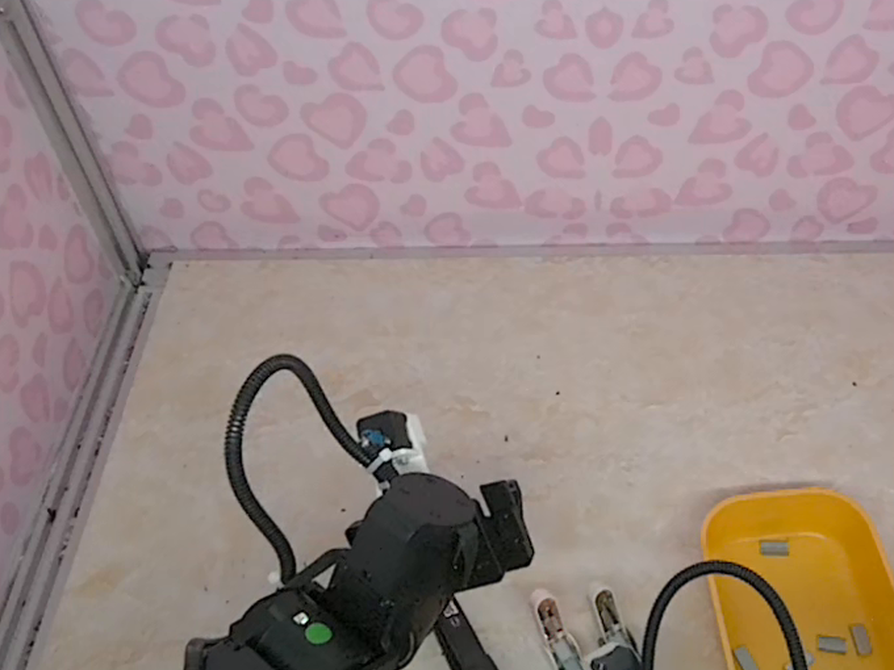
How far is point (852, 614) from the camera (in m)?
0.928
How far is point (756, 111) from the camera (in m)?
1.116
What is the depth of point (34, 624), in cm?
95.1
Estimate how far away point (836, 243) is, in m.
1.268
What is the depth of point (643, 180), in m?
1.191
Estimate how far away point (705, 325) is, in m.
1.167
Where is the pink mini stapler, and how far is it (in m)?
(543, 603), 0.869 m
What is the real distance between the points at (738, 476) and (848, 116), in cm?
43.6
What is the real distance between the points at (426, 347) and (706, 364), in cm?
32.4
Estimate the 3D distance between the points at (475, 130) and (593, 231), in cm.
21.3
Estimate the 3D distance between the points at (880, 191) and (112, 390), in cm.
94.5
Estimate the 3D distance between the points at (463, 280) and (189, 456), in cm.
37.7
